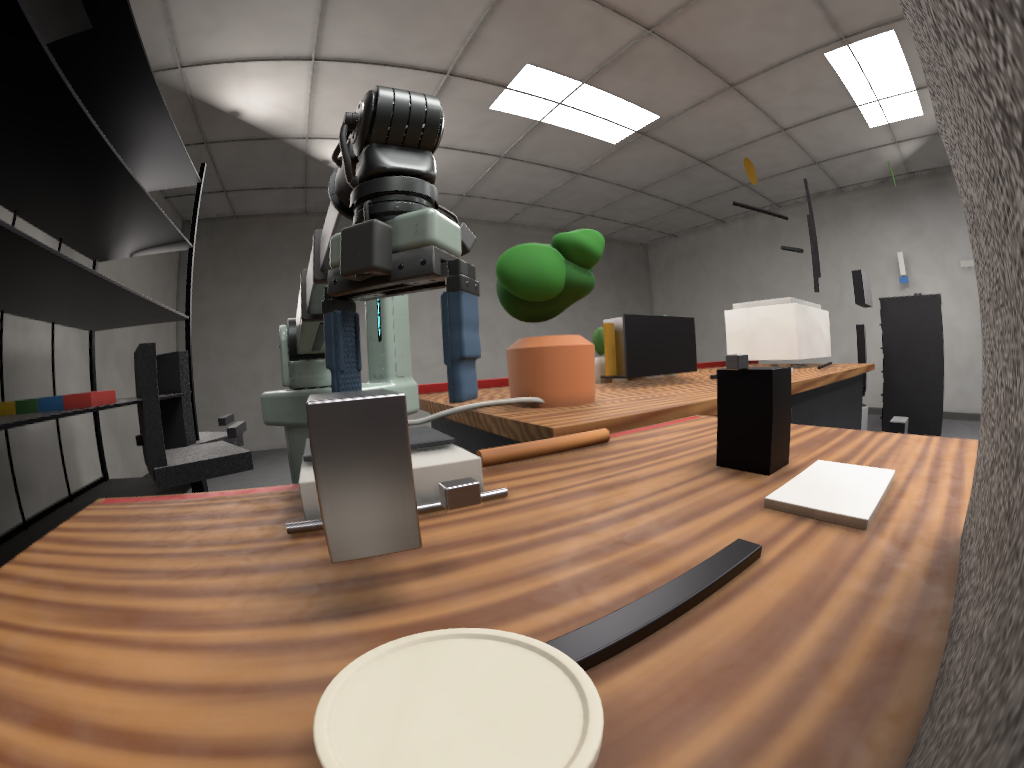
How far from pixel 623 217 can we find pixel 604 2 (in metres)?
4.357

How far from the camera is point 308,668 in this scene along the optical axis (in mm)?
166

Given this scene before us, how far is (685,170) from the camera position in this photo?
397.7cm

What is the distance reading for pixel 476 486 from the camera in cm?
28.5

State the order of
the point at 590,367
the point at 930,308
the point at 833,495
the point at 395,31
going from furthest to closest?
the point at 930,308 → the point at 395,31 → the point at 590,367 → the point at 833,495

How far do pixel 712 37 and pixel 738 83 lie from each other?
2.071 feet

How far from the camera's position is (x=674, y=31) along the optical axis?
176.9cm

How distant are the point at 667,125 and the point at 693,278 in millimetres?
3915

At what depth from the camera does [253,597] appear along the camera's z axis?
0.230m

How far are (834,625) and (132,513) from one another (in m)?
0.735

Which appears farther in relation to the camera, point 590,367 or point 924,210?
point 924,210

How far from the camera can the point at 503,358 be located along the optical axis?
5935 millimetres

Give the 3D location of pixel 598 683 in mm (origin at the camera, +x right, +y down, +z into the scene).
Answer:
(44, 153, 161)

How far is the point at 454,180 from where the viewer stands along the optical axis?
13.970ft

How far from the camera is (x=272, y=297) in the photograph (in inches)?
172.29

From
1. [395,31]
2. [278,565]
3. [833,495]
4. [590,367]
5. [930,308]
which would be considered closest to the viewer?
[278,565]

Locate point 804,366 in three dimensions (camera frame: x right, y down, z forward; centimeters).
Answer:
(218.0, -13.0, 241.3)

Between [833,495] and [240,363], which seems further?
[240,363]

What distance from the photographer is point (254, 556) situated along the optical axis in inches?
11.66

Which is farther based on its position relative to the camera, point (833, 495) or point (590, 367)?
point (590, 367)

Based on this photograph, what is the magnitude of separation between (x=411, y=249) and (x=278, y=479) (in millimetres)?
3597

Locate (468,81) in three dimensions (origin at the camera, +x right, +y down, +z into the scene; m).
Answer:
(-0.334, -2.322, 2.432)

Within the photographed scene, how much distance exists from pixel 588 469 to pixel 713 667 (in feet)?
1.368
